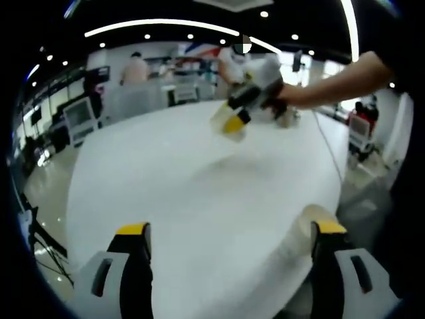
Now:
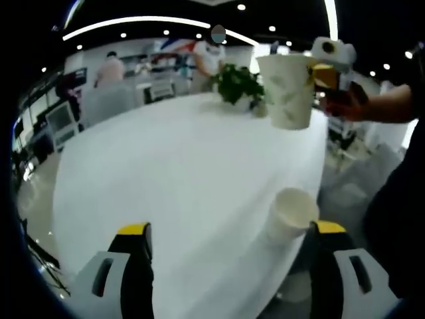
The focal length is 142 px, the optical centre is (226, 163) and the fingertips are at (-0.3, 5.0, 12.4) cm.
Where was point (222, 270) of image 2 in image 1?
[233, 277]
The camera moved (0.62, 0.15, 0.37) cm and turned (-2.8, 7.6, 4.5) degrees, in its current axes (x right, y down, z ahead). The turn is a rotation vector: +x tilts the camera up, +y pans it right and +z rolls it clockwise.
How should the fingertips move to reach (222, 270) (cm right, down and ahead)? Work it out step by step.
Match in image 1: (233, 277)
Lens distortion: too large to triangulate
Depth by eye ~ 19.1 cm
Right of the camera ~ -0.8 cm
Down from the camera ~ 18.1 cm
From the fingertips = (right, down, depth) - fingertips = (-0.8, 18.1, 19.1) - (-0.3, 5.0, 12.4) = (-0.5, 13.1, 6.7) cm
Is that point where the fingertips would close? no
